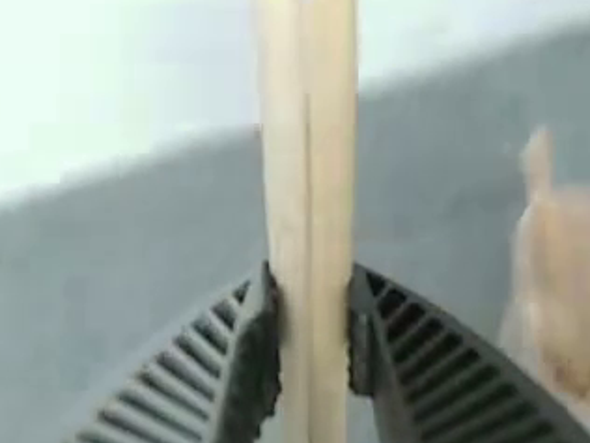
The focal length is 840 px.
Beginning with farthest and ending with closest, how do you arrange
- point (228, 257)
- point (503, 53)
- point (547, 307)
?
1. point (503, 53)
2. point (228, 257)
3. point (547, 307)

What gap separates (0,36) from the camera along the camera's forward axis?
1.448 feet

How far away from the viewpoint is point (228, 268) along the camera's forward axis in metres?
0.472

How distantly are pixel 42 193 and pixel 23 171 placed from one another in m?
0.022

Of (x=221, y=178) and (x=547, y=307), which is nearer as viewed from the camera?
(x=547, y=307)

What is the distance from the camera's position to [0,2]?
0.426 metres

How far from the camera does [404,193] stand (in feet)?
1.583

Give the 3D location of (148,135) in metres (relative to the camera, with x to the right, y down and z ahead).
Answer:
(-0.091, -0.054, 0.528)

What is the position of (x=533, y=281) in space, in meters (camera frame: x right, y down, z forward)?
(0.083, 0.021, 0.292)

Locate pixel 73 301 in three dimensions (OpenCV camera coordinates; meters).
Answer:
(-0.118, 0.042, 0.467)

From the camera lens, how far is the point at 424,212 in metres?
0.474

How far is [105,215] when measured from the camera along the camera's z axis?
0.496 meters

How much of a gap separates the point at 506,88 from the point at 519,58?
29mm

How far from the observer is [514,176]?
0.484m

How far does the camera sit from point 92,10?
1.467 feet

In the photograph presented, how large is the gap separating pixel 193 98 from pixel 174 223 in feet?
0.266

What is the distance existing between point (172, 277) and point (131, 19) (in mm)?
142

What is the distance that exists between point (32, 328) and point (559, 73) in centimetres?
34.8

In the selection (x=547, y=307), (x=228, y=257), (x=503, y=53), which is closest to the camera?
(x=547, y=307)

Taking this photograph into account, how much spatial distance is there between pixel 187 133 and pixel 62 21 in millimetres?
112

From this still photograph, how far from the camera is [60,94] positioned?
486 mm

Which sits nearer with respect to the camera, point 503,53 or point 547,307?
point 547,307
